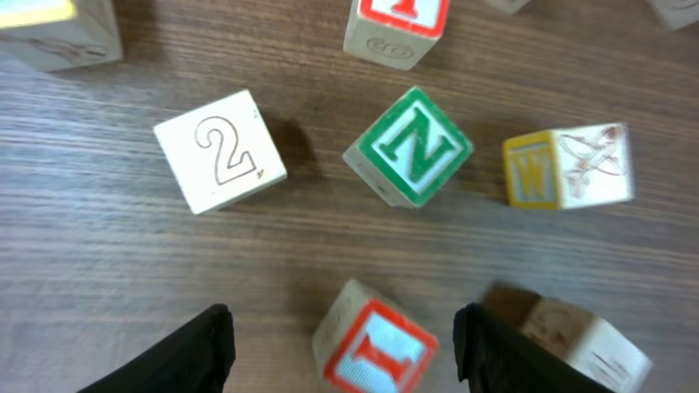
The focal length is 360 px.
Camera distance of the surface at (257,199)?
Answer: Approximately 13.8 centimetres.
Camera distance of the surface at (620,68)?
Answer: Approximately 16.8 centimetres.
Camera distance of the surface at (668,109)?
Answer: Approximately 17.2 centimetres.
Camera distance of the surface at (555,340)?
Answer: Approximately 13.6 centimetres.
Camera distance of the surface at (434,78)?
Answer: Approximately 15.1 centimetres.
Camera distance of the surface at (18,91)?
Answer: Approximately 12.4 centimetres.
